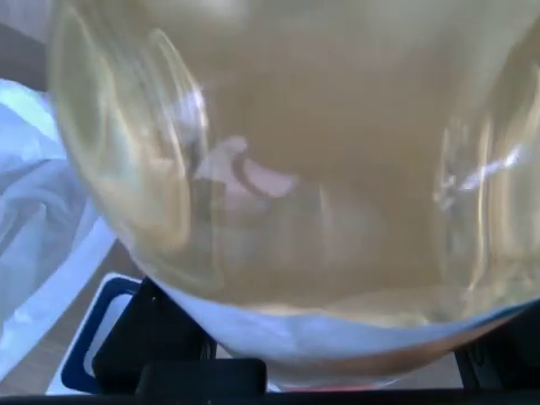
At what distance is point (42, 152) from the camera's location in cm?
42.8

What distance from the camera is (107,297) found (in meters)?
0.320

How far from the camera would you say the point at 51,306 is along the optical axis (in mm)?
294

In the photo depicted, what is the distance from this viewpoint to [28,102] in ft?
1.234

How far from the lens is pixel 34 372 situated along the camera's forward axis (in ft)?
1.052

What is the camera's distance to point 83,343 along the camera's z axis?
0.302m
